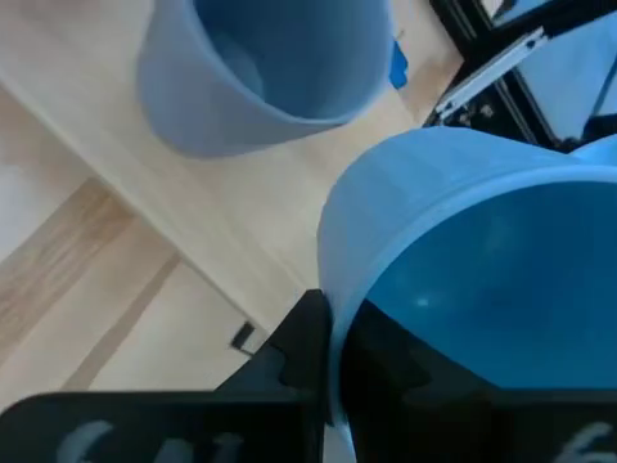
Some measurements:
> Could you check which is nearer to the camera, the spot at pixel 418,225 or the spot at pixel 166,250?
the spot at pixel 418,225
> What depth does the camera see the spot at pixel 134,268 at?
around 335 millimetres
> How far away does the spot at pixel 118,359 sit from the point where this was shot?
around 325 millimetres
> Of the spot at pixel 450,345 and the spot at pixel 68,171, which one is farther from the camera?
the spot at pixel 68,171
